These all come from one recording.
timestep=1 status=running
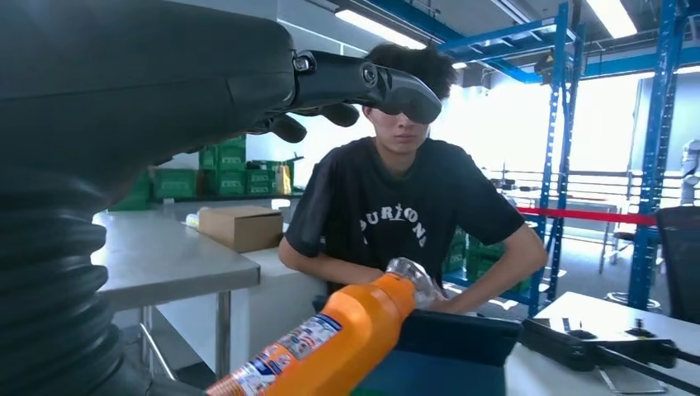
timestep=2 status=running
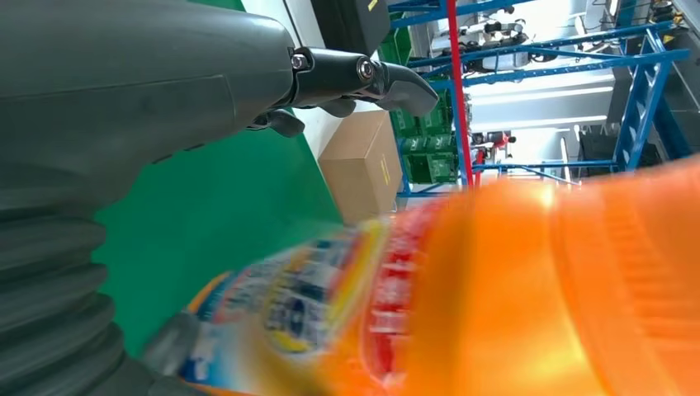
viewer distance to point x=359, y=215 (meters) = 0.885
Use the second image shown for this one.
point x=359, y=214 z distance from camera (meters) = 0.883
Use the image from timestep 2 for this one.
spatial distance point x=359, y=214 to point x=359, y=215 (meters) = 0.005
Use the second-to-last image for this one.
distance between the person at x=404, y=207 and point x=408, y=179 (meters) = 0.069
